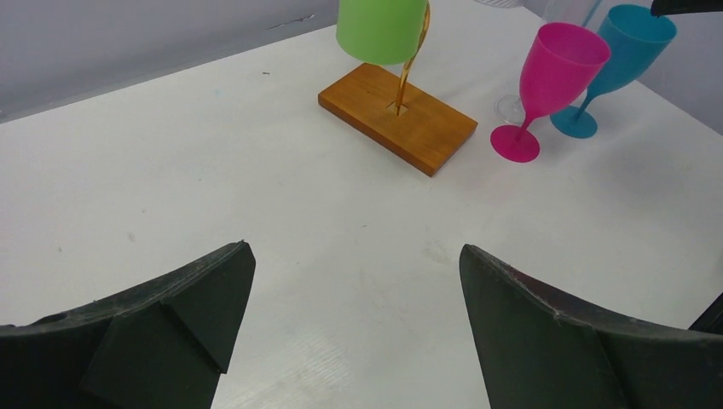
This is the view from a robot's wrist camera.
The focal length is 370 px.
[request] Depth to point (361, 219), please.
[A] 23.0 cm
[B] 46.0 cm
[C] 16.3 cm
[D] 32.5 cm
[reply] [B]
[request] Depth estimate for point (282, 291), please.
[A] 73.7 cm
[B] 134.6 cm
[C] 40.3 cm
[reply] [C]
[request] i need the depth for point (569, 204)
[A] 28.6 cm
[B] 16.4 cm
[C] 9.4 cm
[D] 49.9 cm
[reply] [D]
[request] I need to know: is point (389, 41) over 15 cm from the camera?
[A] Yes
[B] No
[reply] [A]
